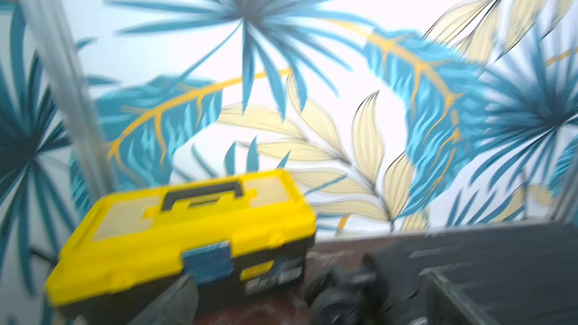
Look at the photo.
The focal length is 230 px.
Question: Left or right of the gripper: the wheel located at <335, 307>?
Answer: right

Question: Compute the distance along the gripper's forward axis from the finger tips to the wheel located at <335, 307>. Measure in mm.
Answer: 72 mm

